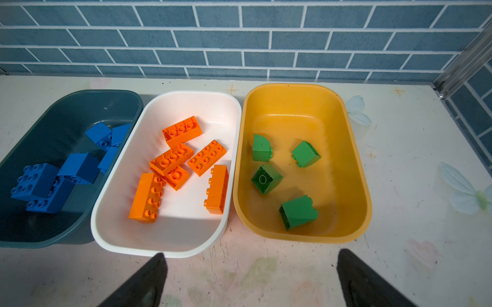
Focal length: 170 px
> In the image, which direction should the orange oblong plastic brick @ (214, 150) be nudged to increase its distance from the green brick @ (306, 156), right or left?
Left
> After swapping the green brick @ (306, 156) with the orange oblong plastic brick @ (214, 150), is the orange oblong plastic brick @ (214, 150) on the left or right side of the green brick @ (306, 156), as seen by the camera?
Right
